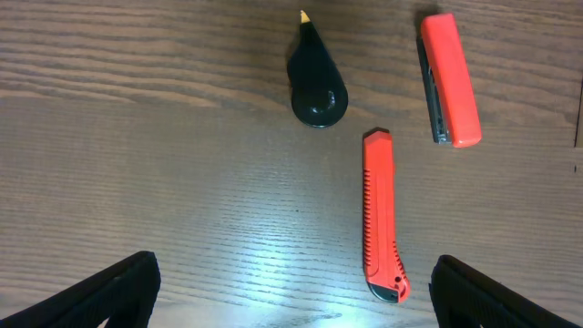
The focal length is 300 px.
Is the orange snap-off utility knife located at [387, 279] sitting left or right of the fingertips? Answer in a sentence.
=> Measured against the claw, the orange snap-off utility knife located at [387, 279] lies right.
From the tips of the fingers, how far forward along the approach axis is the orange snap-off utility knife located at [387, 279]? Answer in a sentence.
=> The fingertips would draw even with the orange snap-off utility knife located at [387, 279] after a forward move of 11.3 cm.
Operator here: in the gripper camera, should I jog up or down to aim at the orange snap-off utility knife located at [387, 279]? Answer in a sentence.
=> To aim directly at the orange snap-off utility knife located at [387, 279], the end effector must shift, in its own camera frame, down.
